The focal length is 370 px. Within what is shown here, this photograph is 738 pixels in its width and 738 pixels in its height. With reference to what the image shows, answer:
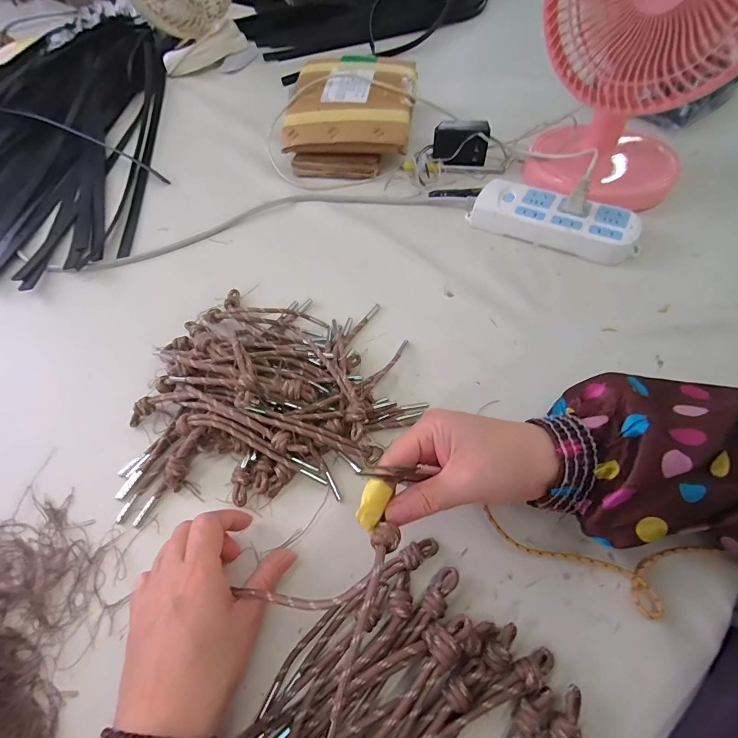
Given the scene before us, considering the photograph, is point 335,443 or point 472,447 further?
point 335,443

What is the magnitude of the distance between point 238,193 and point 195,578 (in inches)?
19.60

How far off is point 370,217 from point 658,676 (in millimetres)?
488

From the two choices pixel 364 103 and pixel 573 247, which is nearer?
pixel 573 247

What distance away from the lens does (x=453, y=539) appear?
10.69 inches

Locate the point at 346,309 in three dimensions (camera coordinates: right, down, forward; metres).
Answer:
(-0.025, -0.065, 0.403)

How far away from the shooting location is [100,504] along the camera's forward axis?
30.3 cm

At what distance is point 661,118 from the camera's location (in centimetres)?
57.5

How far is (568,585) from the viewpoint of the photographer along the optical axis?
0.825ft

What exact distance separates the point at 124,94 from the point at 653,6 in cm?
83.2

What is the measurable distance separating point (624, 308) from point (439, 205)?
0.261 m

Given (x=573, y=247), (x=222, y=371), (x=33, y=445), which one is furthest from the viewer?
(x=573, y=247)

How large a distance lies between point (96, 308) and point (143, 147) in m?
0.350

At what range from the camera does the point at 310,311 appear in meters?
0.410

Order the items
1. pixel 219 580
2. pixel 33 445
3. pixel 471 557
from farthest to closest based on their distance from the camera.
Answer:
pixel 33 445
pixel 471 557
pixel 219 580

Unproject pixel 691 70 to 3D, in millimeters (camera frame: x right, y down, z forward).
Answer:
(314, -290, 359)

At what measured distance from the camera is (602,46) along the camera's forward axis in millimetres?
401

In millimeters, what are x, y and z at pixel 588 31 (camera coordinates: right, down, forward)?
(247, -380, 416)

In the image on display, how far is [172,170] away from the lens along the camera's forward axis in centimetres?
57.5

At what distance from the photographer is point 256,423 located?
11.62 inches

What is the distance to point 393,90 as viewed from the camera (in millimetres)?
548

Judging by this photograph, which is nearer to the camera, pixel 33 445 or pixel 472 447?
pixel 472 447

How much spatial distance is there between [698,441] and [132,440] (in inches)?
16.67
